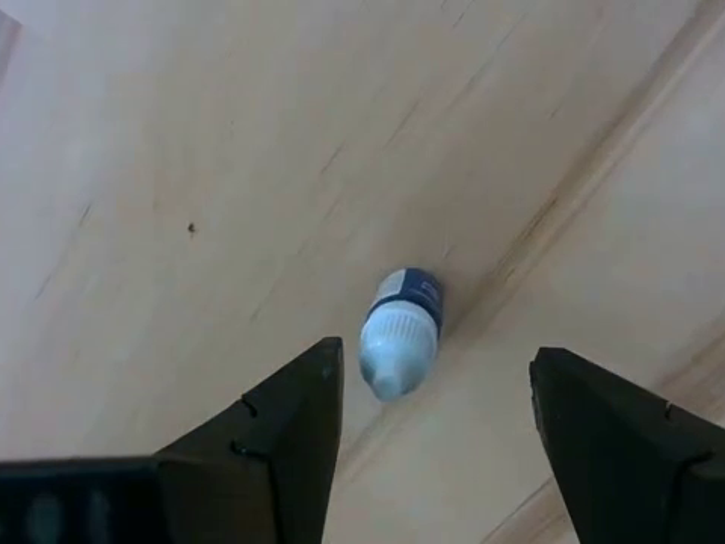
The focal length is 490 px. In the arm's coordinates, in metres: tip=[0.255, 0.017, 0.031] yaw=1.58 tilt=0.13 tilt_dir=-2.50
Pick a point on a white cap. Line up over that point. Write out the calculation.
White cap: at (402, 328)
Spot straight below the gripper: (442, 320)
Gap right in the picture ~ -0.009 m
Gap up in the picture ~ 0.009 m
Picture right, in the arm's axes = (cos(yaw), sin(yaw)) = (cos(1.58), sin(1.58)) = (-0.009, 1.000)
Picture up, in the arm's axes = (-sin(yaw), cos(yaw)) = (-1.000, -0.009)
Move = gap right * picture right + gap up * picture up = -0.009 * (-0.009, 1.000) + 0.009 * (-1.000, -0.009) = (-0.009, -0.009) m
Goal = tip + move = (0.255, 0.017) + (-0.009, -0.009) = (0.246, 0.008) m
Length of the move = sqrt((-0.009)**2 + (-0.009)**2) = 0.013 m
Already lined up (within 0.02 m)? 0.013 < 0.02, so yes
